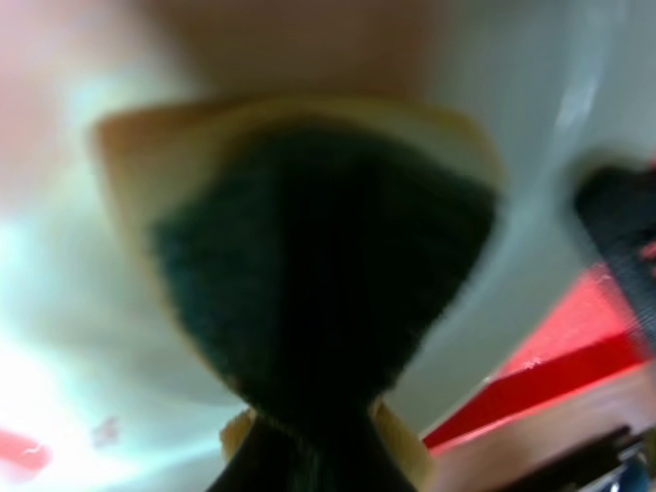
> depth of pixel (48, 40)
52 millimetres.
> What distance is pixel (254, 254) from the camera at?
79 millimetres.
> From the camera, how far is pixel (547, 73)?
90 millimetres.
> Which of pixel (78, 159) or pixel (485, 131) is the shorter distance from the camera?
Pixel (78, 159).
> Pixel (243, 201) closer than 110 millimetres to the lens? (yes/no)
Yes.
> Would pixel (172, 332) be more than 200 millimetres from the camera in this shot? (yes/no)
No.
